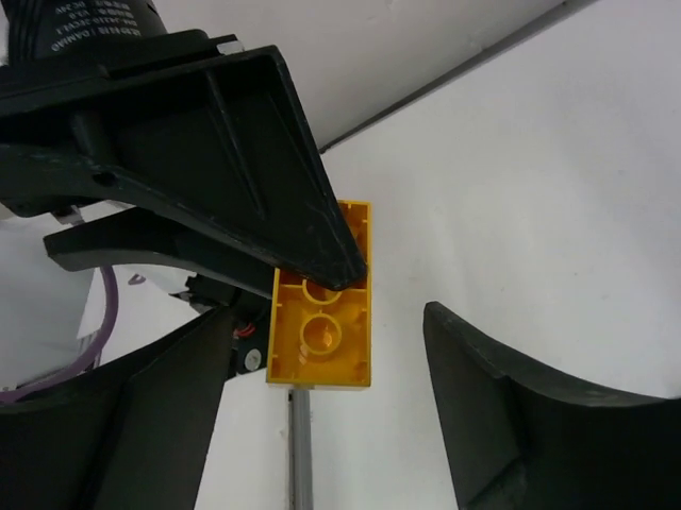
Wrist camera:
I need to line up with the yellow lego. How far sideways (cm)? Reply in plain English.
To line the gripper up with the yellow lego, it needs to move 0.2 centimetres to the left.

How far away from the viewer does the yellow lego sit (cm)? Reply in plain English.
The camera sees the yellow lego at a depth of 13.3 centimetres.

